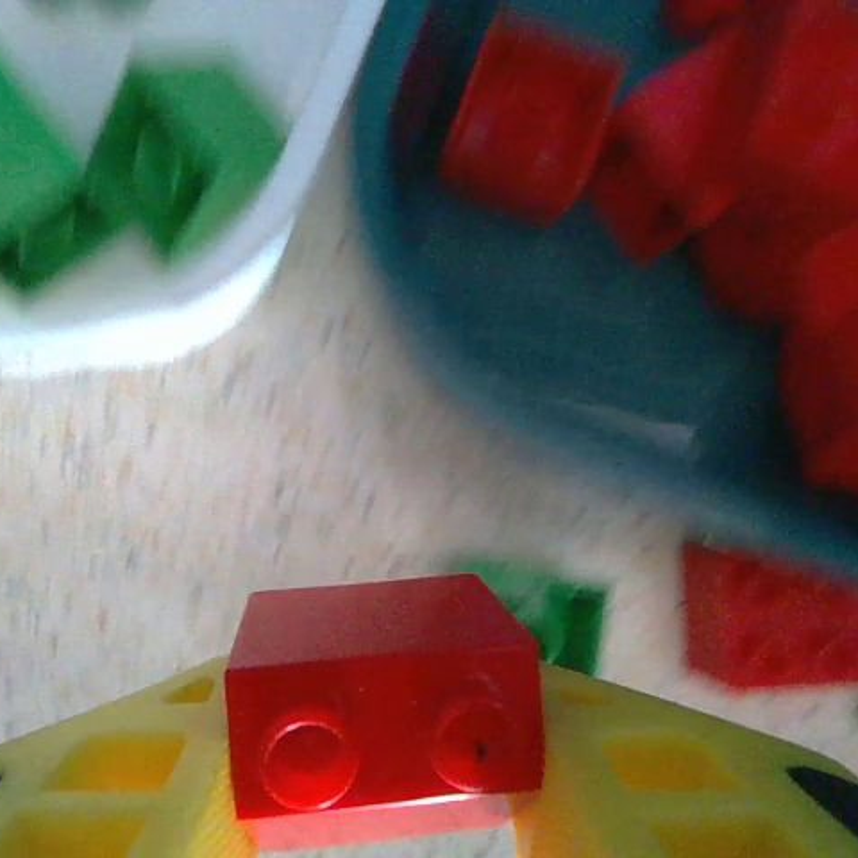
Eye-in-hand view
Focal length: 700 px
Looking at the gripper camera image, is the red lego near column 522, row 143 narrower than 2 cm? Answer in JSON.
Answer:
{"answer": false}
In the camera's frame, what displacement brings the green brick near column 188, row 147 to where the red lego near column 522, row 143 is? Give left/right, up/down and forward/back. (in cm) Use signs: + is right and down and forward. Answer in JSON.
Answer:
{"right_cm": 7.1, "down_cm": -0.5, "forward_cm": 1.1}
